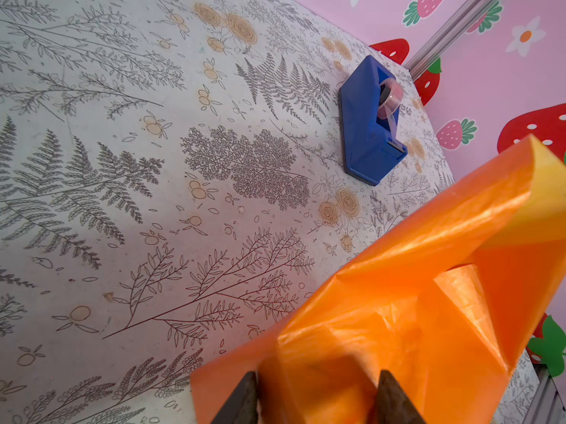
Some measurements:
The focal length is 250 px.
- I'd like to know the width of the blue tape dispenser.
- 7.9 centimetres
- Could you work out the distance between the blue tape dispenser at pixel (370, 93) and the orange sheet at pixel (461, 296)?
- 29.5 centimetres
